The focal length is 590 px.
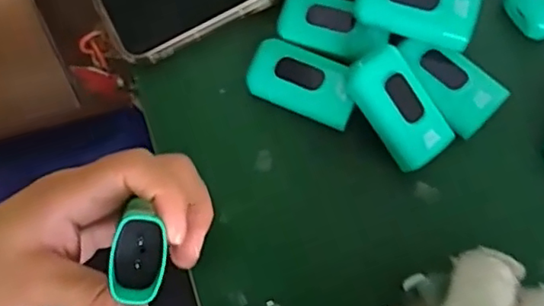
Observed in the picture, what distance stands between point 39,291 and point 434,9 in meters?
0.249

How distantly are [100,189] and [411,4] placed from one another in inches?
7.79

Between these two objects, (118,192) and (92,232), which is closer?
(118,192)

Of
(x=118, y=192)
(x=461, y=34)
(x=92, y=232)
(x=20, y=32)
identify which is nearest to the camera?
(x=118, y=192)

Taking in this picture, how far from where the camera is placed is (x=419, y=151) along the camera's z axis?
0.328 metres

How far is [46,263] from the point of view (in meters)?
0.258

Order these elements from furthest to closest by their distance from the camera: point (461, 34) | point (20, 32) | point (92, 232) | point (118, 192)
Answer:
point (20, 32) → point (461, 34) → point (92, 232) → point (118, 192)

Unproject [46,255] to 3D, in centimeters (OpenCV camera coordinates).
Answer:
(-10.0, 4.5, 25.9)

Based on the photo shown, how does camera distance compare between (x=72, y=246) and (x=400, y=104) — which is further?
(x=400, y=104)

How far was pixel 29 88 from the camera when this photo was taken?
0.447 meters

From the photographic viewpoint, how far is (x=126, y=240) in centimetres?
25.5

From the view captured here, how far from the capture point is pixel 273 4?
37.2 cm

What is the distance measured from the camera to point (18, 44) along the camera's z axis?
43.0 cm

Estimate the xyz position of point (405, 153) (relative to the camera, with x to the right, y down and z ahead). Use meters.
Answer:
(0.074, 0.000, 0.329)

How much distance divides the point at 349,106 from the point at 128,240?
15.0 centimetres

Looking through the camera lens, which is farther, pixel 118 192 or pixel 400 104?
pixel 400 104

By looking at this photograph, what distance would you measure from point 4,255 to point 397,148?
0.674 feet

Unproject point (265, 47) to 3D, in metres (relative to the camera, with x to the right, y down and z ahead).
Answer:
(-0.004, -0.064, 0.355)

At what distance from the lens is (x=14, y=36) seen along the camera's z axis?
42.5 centimetres

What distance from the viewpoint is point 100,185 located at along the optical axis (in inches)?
9.89

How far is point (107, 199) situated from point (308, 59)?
0.497 feet

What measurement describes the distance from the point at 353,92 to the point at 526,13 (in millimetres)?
119

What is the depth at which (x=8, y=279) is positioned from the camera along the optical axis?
25.5 centimetres
